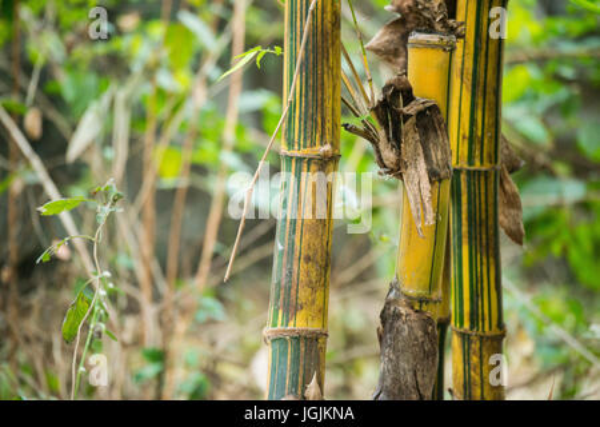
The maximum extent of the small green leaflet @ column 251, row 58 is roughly 8.5 centimeters.
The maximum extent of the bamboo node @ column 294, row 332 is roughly 8.1 centimeters.
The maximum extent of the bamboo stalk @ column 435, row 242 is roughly 45.5 centimeters.
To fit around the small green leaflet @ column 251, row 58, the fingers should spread 2.6 centimeters.
